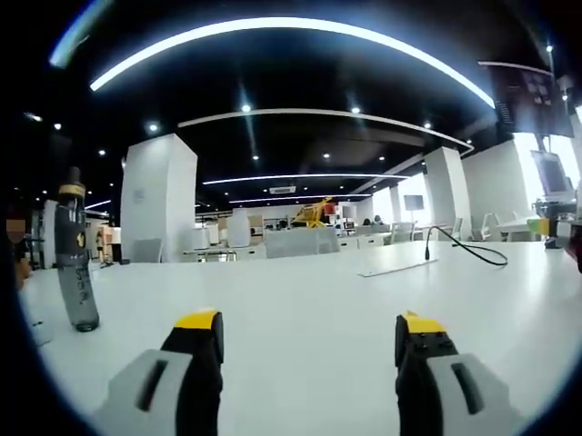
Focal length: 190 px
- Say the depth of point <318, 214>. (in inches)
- 104.9 in
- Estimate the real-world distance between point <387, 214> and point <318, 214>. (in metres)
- 4.207 m
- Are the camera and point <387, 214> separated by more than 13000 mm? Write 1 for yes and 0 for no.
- 0
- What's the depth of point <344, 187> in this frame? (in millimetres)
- 5825 mm
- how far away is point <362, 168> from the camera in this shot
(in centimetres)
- 547.0 cm
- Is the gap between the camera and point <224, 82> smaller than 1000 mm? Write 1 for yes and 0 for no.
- 0
